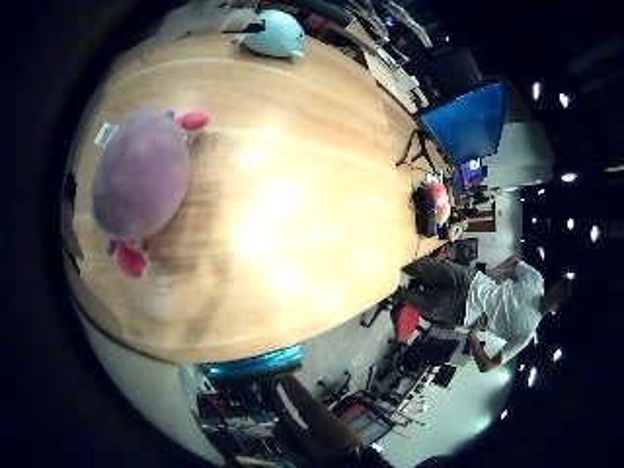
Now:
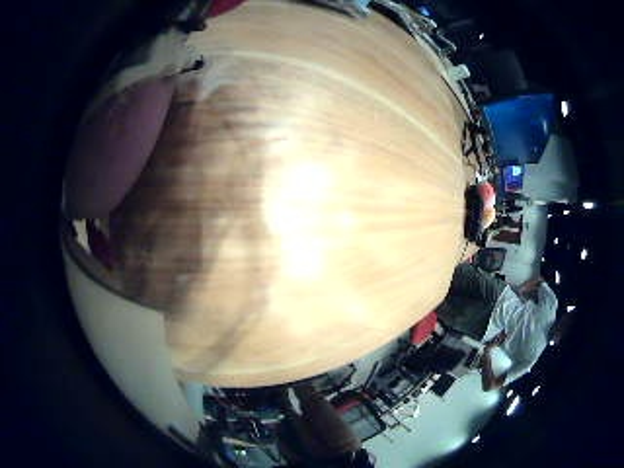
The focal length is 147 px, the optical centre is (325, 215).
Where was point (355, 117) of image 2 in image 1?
[279, 164]
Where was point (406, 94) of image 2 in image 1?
[327, 132]
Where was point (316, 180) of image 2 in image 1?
[255, 207]
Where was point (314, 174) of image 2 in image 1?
[254, 204]
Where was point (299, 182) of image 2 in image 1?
[245, 210]
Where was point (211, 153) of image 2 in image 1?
[198, 198]
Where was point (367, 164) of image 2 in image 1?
[288, 193]
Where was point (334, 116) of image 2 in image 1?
[264, 167]
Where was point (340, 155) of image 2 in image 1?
[268, 191]
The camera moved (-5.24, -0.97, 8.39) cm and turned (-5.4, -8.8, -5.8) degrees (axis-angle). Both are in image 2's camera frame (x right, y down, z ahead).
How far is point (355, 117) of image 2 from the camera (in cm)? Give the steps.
Same point in image 1: (279, 164)
Lens distortion: too large to triangulate
Depth by eye ≈ 11.1 cm
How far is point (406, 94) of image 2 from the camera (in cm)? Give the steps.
Same point in image 1: (327, 132)
Lens distortion: too large to triangulate
Depth by eye ≈ 14.4 cm
